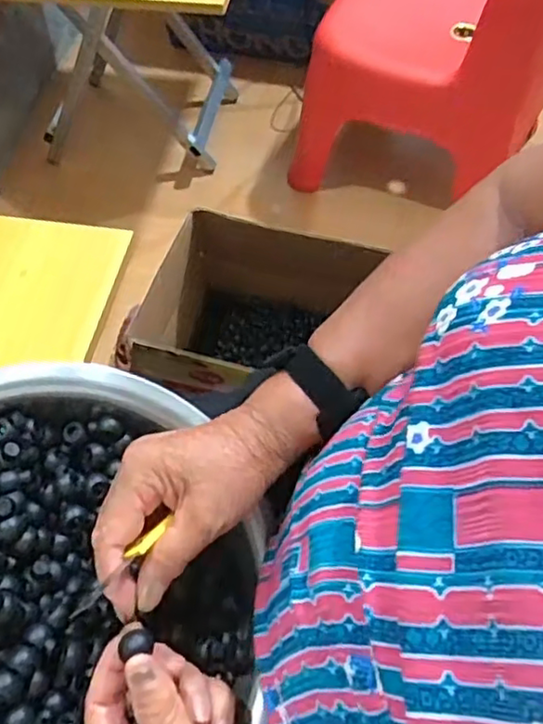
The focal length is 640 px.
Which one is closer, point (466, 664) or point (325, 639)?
point (466, 664)

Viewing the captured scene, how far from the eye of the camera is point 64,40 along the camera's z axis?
1.42m

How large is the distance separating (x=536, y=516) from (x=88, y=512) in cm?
29.6

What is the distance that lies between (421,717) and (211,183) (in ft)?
3.89

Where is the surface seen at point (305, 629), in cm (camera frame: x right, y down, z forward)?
(1.5, 12.1, 30.6)

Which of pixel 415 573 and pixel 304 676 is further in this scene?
pixel 304 676

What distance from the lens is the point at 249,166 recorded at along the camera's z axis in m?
1.34

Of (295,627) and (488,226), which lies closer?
(295,627)

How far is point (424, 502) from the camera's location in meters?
0.25

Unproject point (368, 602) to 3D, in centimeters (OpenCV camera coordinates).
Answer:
(3.7, 9.2, 25.9)

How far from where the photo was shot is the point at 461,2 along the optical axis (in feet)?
3.65

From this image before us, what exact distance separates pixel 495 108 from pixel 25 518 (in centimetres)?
93.4

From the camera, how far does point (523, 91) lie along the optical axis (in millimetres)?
994

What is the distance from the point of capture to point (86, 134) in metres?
1.33

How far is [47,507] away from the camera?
424 millimetres

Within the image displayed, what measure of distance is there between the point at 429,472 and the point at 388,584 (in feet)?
0.15

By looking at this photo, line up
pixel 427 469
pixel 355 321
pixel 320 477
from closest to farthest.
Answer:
pixel 427 469 → pixel 320 477 → pixel 355 321

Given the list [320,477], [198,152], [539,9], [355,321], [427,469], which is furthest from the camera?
[198,152]

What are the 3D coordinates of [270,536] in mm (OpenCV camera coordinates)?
(-1, 108, 415)

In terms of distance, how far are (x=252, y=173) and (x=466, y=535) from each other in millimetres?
1200

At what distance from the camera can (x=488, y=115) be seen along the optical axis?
1.00 m

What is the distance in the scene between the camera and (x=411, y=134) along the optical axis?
1.06 metres

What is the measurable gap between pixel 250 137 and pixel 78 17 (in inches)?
17.91
